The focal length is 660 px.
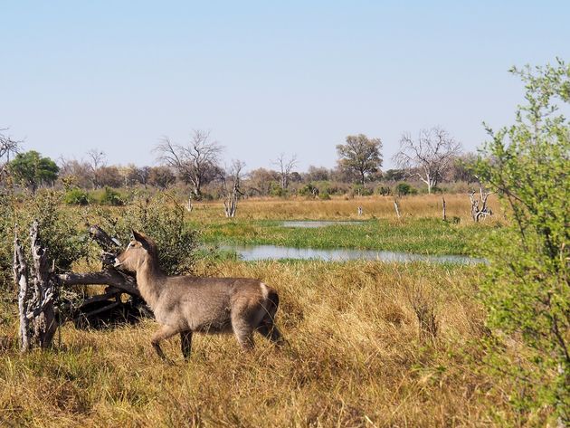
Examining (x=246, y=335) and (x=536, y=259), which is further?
(x=246, y=335)

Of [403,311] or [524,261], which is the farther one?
[403,311]

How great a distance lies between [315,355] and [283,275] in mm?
5619

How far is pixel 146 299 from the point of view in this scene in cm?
812

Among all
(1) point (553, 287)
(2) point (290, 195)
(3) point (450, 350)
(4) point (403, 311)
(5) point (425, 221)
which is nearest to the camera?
(1) point (553, 287)

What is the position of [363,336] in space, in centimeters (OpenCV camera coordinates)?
(90, 140, 762)

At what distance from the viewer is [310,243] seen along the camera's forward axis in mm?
26672

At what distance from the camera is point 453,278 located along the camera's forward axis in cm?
1144

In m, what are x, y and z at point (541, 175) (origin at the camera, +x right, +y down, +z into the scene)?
(1.83, -0.28, 4.74)

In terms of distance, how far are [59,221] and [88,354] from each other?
4.13 m

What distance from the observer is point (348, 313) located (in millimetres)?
9086

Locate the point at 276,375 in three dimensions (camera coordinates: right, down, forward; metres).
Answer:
(-0.08, 1.54, 6.32)

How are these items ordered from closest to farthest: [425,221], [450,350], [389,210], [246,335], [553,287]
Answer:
[553,287] < [450,350] < [246,335] < [425,221] < [389,210]

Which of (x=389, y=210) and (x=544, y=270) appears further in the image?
(x=389, y=210)

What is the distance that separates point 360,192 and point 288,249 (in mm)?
47890

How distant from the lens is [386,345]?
7.26 m

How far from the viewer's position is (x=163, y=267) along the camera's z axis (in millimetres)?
11477

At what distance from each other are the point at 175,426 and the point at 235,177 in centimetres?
4877

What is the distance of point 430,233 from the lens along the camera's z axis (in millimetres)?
28688

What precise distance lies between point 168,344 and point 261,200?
60155 millimetres

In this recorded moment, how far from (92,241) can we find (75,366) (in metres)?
4.73

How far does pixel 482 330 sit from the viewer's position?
7785 mm

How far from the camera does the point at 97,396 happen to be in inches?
247
